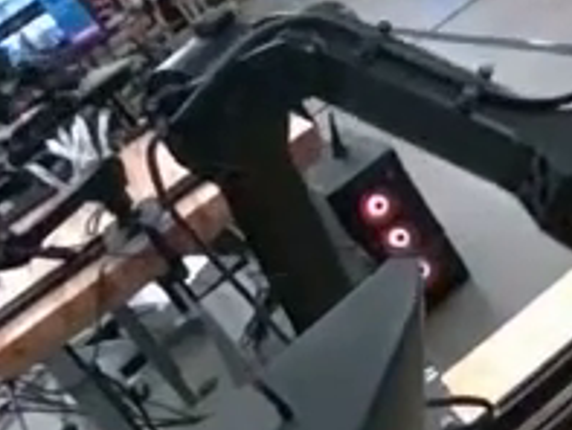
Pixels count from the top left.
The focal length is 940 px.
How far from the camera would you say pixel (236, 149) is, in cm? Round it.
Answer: Approximately 57 cm.
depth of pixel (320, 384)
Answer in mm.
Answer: Approximately 75 mm.
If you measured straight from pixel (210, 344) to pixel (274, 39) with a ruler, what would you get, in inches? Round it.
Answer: Approximately 107 in.
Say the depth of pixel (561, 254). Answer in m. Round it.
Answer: Approximately 2.61 m.
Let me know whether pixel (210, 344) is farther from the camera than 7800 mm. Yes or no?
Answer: No.
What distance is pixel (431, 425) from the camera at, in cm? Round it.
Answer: Approximately 76 cm.
